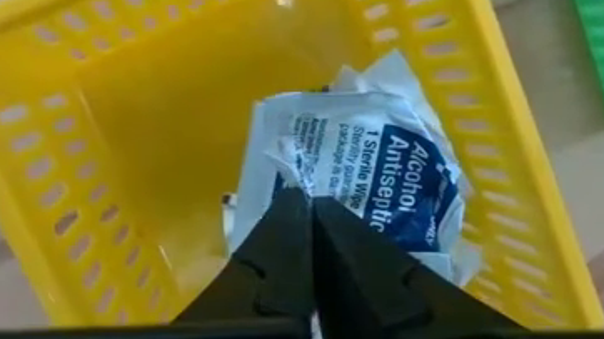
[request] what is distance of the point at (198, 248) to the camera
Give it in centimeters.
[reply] 17.6
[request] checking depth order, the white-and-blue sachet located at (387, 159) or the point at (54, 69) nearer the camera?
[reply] white-and-blue sachet located at (387, 159)
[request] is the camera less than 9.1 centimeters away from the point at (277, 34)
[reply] Nope.
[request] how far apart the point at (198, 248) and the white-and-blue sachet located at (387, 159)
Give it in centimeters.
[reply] 8.7
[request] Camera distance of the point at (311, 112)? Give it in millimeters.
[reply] 113
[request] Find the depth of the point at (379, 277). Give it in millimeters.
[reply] 74
